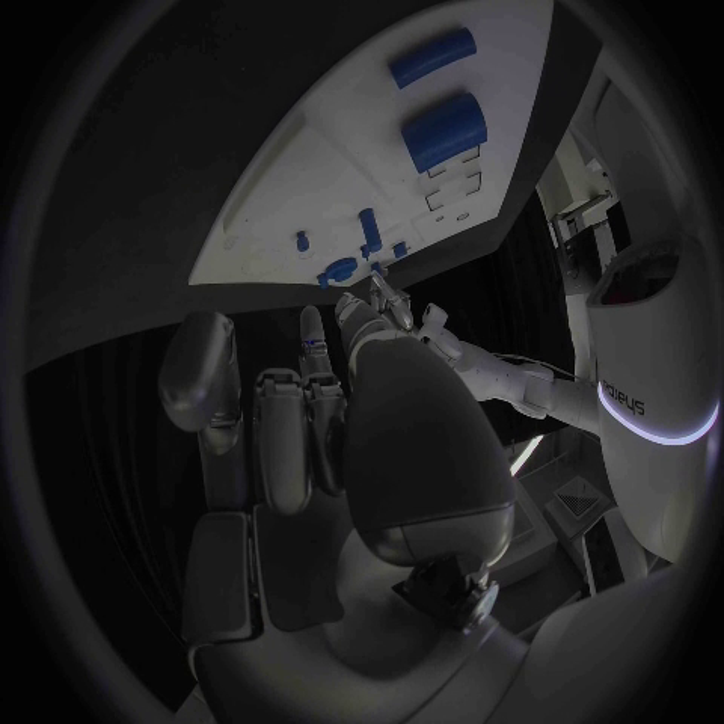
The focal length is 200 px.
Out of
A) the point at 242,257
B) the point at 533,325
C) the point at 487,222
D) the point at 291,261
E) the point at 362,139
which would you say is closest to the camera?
the point at 362,139

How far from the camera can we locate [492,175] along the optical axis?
183 mm

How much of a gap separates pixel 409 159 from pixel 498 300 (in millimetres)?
1305

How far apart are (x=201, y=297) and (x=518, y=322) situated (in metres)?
1.55

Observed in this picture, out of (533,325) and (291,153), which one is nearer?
(291,153)

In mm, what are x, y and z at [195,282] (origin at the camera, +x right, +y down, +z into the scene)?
(-212, -82, 206)

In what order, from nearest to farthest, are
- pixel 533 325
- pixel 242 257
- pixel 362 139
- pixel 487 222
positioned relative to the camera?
pixel 362 139 → pixel 242 257 → pixel 487 222 → pixel 533 325

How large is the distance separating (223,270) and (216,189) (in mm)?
118

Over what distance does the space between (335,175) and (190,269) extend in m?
0.19

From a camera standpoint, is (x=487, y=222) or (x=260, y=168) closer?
(x=260, y=168)

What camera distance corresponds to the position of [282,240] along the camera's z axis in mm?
195

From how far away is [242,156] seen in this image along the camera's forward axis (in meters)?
0.10

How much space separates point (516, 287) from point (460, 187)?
4.297ft

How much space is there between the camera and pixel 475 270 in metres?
1.13

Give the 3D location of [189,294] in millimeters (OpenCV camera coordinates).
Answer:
(-247, -78, 231)

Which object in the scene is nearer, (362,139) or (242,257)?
(362,139)

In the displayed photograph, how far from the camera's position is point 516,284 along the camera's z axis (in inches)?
41.66

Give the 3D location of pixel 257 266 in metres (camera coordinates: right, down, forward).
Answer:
(-0.138, -0.105, 0.248)

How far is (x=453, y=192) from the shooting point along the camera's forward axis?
184 mm

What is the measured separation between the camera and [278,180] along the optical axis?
11.8 cm

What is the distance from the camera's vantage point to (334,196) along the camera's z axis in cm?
16.1

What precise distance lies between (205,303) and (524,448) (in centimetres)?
205.6

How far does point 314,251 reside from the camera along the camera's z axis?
0.28 meters
